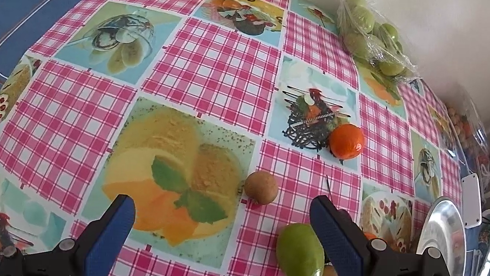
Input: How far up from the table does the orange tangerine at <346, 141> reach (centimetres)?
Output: 3.4cm
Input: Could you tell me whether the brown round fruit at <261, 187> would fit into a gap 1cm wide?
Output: no
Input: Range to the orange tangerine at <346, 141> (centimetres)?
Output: 19.4cm
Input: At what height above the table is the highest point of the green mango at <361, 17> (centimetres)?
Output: 7.1cm
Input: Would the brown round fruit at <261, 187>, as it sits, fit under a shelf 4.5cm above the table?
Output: yes
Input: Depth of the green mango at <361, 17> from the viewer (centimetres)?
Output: 26.4cm
